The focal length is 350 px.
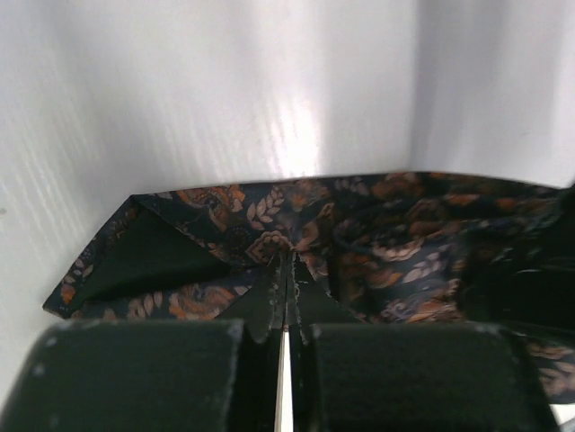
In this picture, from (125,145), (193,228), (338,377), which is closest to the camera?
(338,377)

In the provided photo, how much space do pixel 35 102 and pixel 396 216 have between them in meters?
0.138

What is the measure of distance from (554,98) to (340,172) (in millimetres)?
121

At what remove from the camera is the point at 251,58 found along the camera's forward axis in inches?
4.71

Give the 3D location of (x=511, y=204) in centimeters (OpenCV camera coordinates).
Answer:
(8.9, -0.9, 13.9)

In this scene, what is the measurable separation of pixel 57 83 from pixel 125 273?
0.233 ft

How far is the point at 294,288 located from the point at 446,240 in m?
0.074

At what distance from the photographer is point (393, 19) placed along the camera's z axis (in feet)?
0.430

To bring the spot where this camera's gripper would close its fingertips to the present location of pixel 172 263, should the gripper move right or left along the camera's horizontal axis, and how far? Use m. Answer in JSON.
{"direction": "left", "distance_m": 0.049}

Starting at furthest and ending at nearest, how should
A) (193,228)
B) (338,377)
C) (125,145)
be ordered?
(193,228)
(125,145)
(338,377)

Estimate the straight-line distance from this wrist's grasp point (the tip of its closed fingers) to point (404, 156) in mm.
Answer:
70

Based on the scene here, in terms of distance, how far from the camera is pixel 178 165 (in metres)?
0.123

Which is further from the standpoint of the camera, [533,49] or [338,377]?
[533,49]

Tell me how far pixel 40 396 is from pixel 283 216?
0.390ft

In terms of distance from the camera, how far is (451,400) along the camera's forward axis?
0.090 ft

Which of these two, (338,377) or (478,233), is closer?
(338,377)

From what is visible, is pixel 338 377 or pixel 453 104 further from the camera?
pixel 453 104

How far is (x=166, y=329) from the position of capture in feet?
0.103

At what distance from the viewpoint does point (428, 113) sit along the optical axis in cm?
14.9

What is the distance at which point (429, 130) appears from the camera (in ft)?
0.496

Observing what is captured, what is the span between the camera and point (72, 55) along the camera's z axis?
0.340 feet

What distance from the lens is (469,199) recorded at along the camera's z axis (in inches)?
5.77

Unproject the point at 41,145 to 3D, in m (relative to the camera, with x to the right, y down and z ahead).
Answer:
(-0.083, -0.027, 0.109)

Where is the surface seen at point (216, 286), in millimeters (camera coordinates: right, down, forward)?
(-34, 26, 146)

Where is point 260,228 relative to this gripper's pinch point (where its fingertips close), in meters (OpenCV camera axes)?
(-0.013, -0.017, -0.005)

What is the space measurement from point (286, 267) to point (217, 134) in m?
0.054
